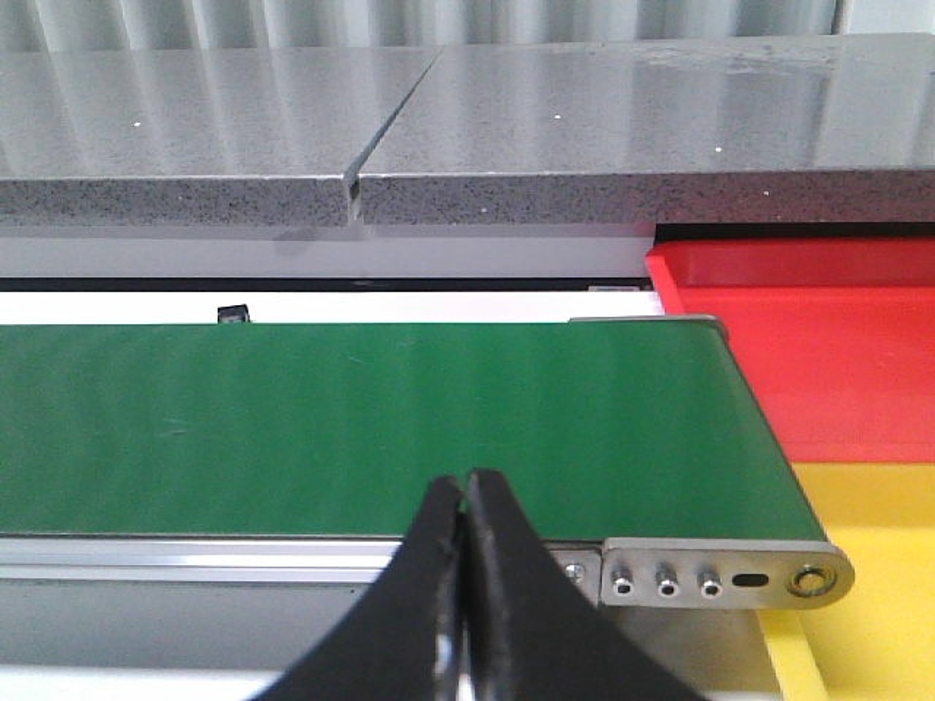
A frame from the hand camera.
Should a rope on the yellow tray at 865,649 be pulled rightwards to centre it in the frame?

No.

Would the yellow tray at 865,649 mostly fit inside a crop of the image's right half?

Yes.

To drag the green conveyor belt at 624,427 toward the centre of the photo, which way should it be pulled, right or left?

Left.

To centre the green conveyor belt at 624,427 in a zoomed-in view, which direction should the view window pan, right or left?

Right.

